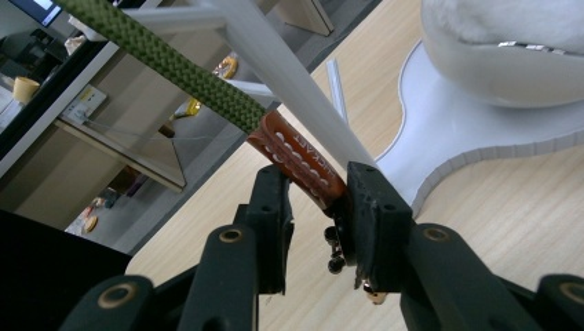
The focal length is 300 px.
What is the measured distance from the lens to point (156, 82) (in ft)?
4.429

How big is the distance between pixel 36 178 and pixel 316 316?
5.311 ft

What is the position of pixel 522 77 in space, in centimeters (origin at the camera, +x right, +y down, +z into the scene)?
(12.3, -4.7, 15.8)

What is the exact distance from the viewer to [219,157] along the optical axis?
5.403 ft

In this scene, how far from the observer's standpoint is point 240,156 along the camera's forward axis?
0.395 metres

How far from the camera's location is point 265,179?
94 millimetres

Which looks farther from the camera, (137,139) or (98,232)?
(98,232)

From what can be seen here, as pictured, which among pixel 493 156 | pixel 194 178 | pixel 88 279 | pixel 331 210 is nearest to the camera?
pixel 331 210

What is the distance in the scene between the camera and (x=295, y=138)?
9.4cm

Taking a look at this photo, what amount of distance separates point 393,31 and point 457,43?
205mm

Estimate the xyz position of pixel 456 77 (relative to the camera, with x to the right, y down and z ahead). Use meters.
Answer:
(0.106, -0.057, 0.191)

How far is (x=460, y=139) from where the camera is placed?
0.719ft

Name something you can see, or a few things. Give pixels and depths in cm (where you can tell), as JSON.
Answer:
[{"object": "brass-coloured charm", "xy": [372, 293]}, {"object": "orange-brown perforated tag", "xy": [296, 160], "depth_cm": 9.4}, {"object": "green braided cord", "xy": [171, 62]}]

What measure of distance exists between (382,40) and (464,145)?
19.3cm

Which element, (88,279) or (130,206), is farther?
(130,206)

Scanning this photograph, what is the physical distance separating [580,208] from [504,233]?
0.133ft

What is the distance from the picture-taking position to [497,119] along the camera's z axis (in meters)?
0.211

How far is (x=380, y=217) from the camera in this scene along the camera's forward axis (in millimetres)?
74
